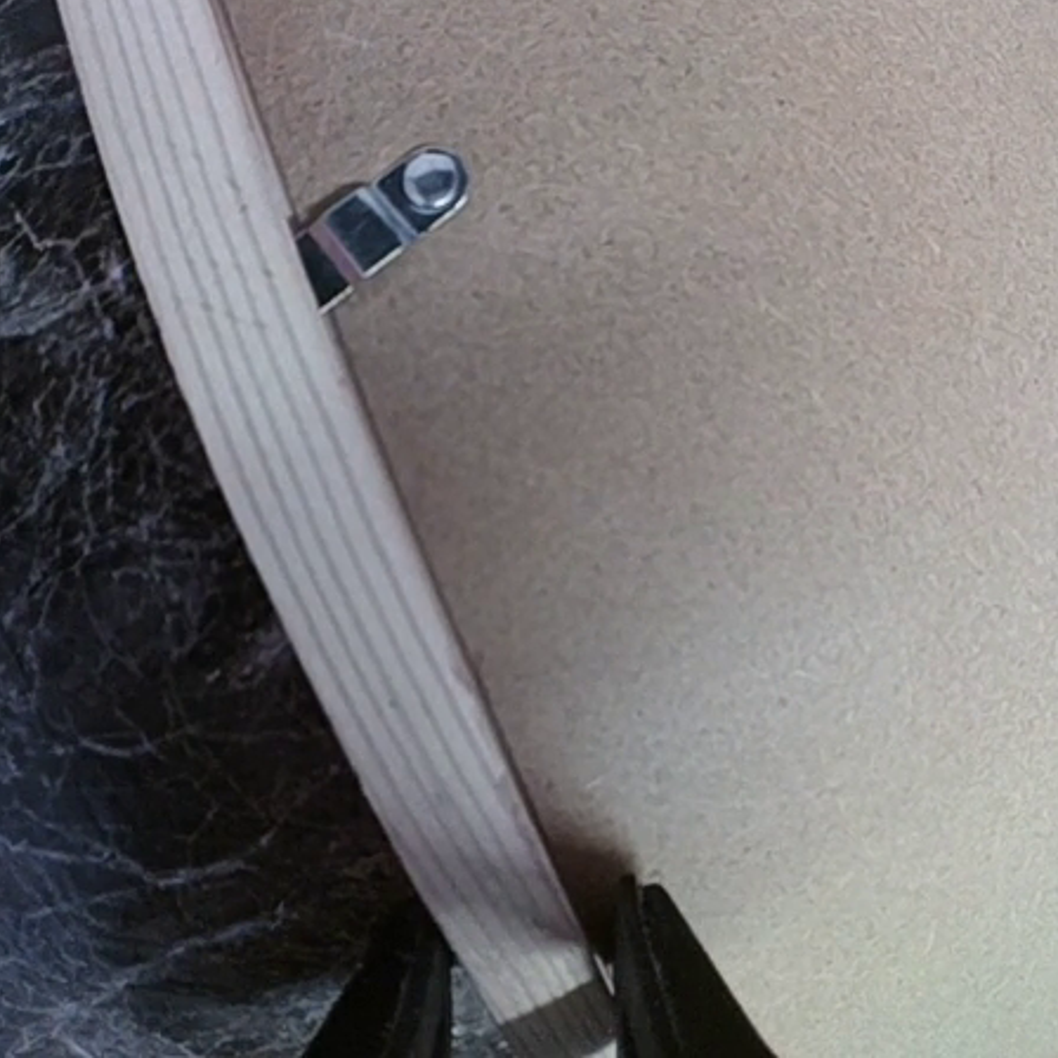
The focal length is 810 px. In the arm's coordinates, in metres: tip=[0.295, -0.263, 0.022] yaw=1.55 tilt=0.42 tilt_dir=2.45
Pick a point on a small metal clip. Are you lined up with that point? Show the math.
Small metal clip: at (383, 218)
Spot straight below the gripper: (532, 923)
Offset right in the picture: about -0.015 m
Offset up in the picture: about 0.085 m
Picture right, in the arm's axes = (cos(yaw), sin(yaw)) = (cos(1.55), sin(1.55)) = (0.021, 1.000)
Picture up, in the arm's axes = (-sin(yaw), cos(yaw)) = (-1.000, 0.021)
Move = offset right * picture right + offset up * picture up = -0.015 * (0.021, 1.000) + 0.085 * (-1.000, 0.021) = (-0.085, -0.013) m
Goal = tip + move = (0.295, -0.263) + (-0.085, -0.013) = (0.210, -0.276) m
Length of the move = sqrt((-0.085)^2 + (-0.013)^2) = 0.086 m
Lined up (within 0.02 m)? 0.086 >= 0.02, so no
